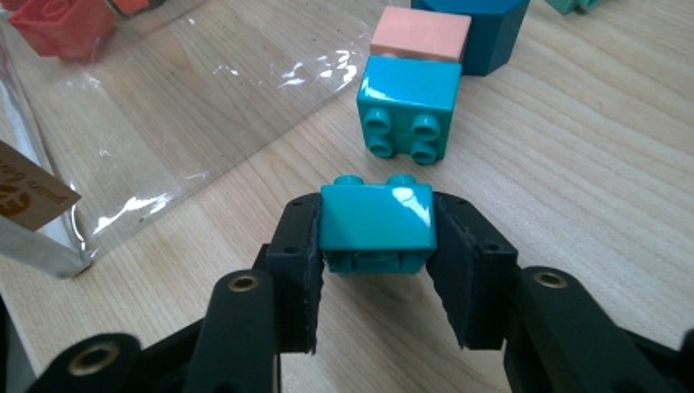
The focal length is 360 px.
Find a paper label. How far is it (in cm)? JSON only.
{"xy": [25, 197], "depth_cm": 11.5}
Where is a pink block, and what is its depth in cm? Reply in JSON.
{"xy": [421, 33], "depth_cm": 12.3}
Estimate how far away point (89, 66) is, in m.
0.190
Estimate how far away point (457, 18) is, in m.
0.123
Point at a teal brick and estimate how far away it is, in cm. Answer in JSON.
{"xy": [377, 216], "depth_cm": 8.6}
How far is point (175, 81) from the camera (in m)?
0.176
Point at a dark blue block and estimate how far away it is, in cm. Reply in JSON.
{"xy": [491, 38], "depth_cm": 13.2}
